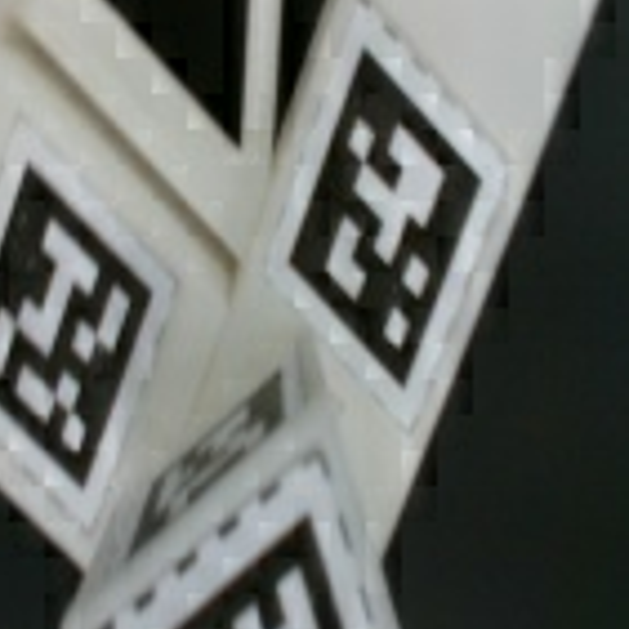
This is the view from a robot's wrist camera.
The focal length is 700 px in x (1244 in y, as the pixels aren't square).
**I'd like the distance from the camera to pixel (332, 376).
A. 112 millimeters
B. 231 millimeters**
A. 112 millimeters

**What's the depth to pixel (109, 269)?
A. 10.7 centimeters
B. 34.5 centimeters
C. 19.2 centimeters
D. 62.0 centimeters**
A. 10.7 centimeters

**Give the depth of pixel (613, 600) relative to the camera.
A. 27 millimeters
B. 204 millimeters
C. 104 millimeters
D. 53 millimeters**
B. 204 millimeters

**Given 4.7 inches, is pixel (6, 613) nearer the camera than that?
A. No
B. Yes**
A. No

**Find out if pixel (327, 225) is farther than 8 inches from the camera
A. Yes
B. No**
B. No

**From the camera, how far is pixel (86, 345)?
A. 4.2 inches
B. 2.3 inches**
A. 4.2 inches

